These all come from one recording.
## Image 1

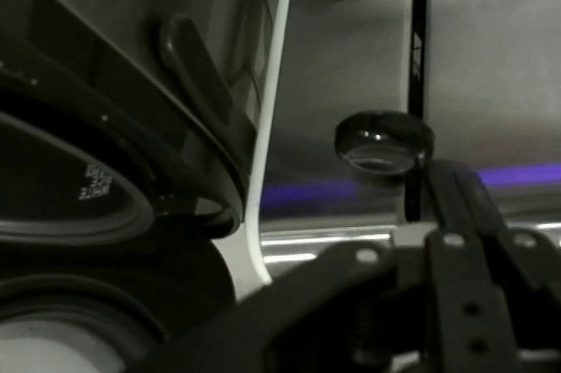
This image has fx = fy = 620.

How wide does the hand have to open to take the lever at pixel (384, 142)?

about 1.3 inches

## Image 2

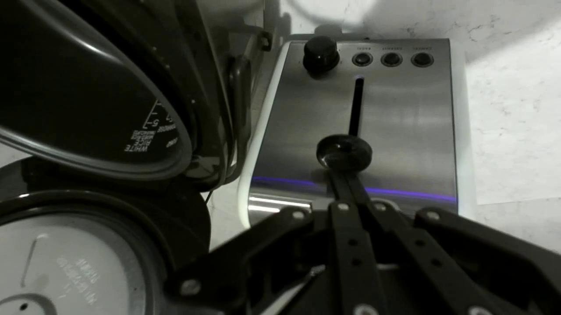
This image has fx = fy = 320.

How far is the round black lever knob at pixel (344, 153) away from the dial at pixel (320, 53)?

about 4.1 inches

